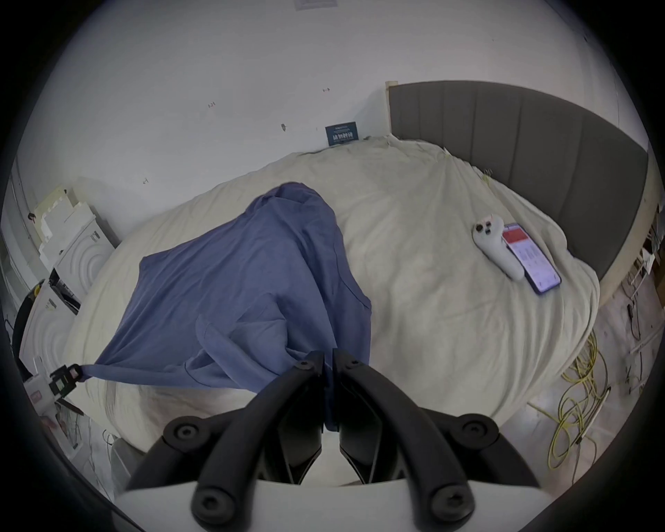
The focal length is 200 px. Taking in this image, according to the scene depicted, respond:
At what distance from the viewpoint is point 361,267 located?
1.015 feet

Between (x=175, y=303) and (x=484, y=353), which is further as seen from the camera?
(x=175, y=303)

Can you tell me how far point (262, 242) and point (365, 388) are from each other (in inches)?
12.84

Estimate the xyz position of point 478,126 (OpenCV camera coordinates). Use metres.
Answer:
(0.397, -0.380, 0.345)

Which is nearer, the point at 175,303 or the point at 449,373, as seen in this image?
the point at 449,373

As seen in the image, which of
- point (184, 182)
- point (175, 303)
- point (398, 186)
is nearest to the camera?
point (175, 303)

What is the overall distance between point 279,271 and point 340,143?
1002mm

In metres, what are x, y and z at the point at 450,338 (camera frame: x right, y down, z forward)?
(0.144, 0.089, 0.204)

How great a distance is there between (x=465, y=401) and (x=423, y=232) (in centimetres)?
27.6

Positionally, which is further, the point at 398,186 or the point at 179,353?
the point at 398,186

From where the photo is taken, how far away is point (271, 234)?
0.350 m

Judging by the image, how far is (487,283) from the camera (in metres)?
0.237

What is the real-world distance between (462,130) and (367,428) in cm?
69.7

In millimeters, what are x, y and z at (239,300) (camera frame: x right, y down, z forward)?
(-146, 53, 285)

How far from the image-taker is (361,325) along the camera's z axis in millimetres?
226

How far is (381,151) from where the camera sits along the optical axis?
25.98 inches

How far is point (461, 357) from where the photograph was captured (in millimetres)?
186

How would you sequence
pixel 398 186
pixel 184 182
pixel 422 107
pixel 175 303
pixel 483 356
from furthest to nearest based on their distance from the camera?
pixel 184 182 → pixel 422 107 → pixel 398 186 → pixel 175 303 → pixel 483 356

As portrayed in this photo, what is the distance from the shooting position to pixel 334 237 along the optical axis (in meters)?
0.316

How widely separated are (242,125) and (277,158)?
0.921 ft

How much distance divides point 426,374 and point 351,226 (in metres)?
0.286

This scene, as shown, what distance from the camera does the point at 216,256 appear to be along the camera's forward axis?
37.5 centimetres

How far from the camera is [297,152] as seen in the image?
3.184 ft
